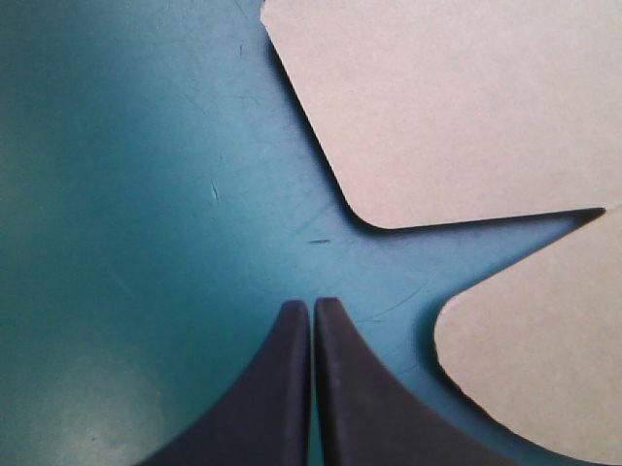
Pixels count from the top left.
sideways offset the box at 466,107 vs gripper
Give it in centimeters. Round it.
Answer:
Right: 7 cm.
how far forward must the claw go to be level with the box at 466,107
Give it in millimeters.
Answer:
123 mm.
